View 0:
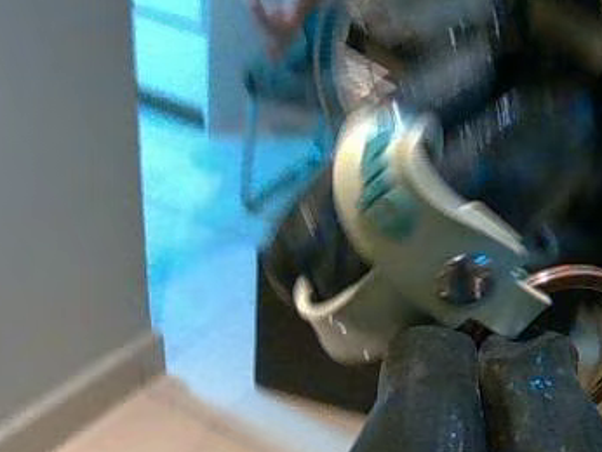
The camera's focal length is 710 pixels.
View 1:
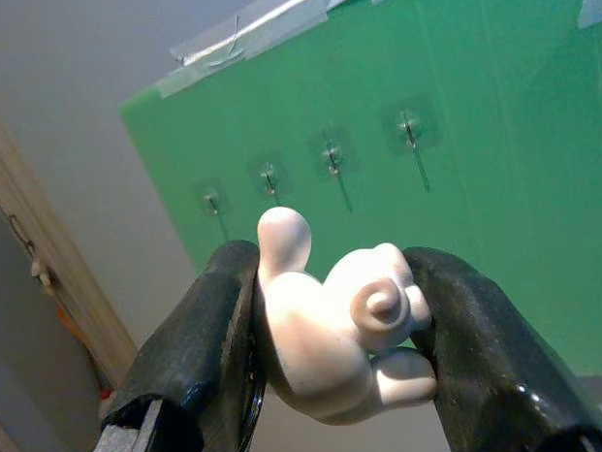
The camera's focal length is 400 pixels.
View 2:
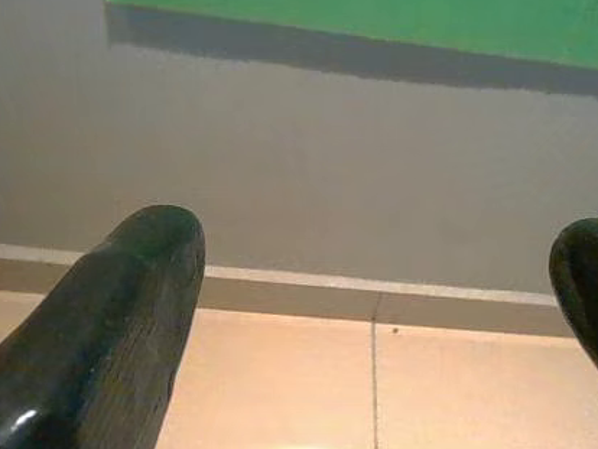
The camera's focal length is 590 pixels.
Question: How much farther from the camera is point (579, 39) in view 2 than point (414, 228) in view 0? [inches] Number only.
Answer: 19.8

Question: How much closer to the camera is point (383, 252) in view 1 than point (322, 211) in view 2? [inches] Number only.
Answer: 31.4

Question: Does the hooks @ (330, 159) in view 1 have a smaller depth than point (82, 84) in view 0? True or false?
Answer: true

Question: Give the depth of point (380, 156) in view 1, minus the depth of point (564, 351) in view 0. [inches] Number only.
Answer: 12.7

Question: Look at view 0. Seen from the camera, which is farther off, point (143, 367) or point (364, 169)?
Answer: point (143, 367)

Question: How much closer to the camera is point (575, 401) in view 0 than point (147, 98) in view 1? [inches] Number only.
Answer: 17.4

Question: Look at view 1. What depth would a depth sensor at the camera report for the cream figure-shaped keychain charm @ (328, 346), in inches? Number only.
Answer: 2.8

